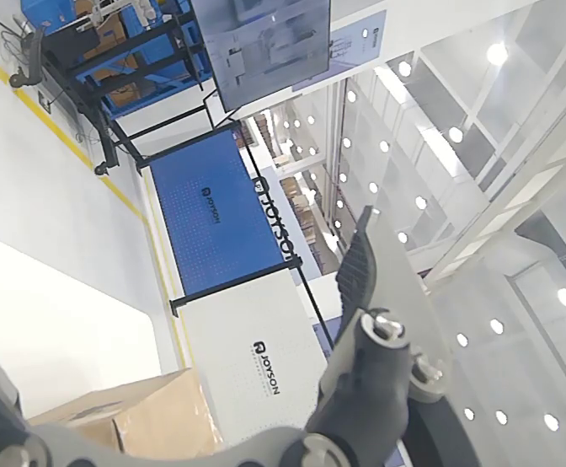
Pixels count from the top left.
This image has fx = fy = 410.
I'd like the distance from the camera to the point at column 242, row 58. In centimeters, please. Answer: About 254.0 centimeters.
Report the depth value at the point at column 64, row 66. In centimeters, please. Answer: About 217.2 centimeters.
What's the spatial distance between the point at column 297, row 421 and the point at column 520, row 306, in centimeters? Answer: About 429.1 centimeters.
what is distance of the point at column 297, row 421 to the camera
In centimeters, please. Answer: About 305.7 centimeters.
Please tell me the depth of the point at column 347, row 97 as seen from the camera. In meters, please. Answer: About 6.346 meters.
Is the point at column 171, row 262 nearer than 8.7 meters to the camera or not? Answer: Yes.
